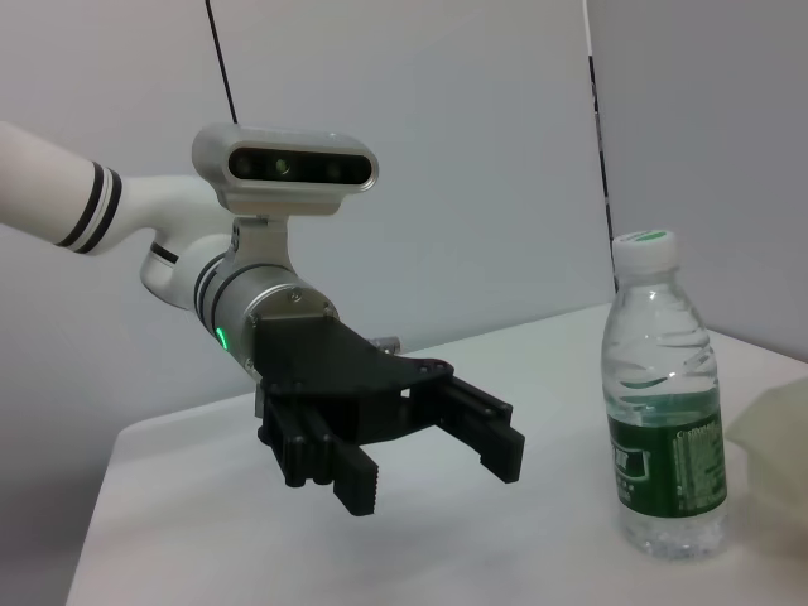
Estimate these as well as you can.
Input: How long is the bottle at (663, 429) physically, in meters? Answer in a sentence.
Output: Judging from the image, the bottle at (663, 429) is about 0.179 m long.
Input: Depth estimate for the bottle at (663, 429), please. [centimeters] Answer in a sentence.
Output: The range from the camera to the bottle at (663, 429) is 40.1 cm.
